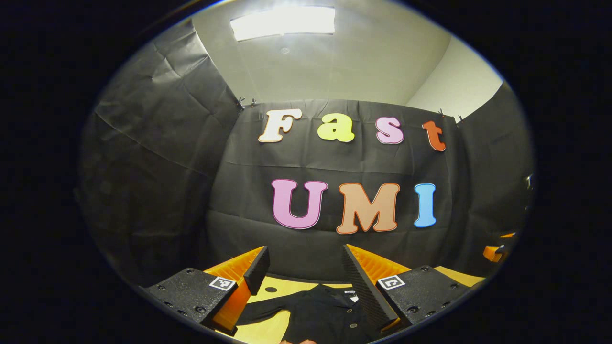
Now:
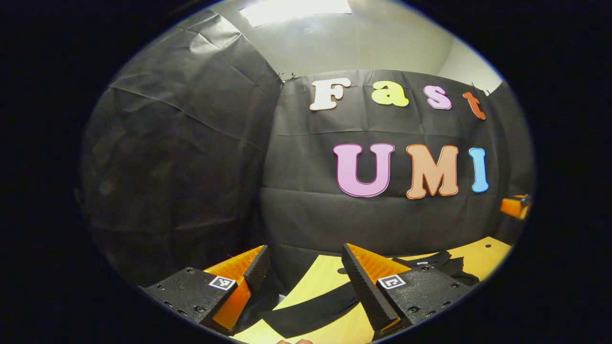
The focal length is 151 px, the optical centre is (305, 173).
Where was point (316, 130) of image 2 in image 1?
[260, 162]
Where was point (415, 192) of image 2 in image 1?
[345, 228]
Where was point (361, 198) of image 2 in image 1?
[294, 229]
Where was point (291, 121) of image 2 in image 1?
[240, 150]
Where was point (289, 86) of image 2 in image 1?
[247, 112]
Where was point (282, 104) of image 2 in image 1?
[237, 132]
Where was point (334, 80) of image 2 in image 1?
[287, 111]
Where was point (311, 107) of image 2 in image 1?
[259, 138]
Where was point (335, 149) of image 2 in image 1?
[273, 183]
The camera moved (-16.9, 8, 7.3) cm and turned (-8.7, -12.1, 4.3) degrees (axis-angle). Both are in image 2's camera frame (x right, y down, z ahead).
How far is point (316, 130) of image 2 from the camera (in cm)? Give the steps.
Same point in image 1: (260, 162)
Lens distortion: too large to triangulate
Depth by eye ≈ 86.1 cm
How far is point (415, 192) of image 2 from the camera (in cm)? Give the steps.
Same point in image 1: (345, 228)
Lens distortion: too large to triangulate
Depth by eye ≈ 59.5 cm
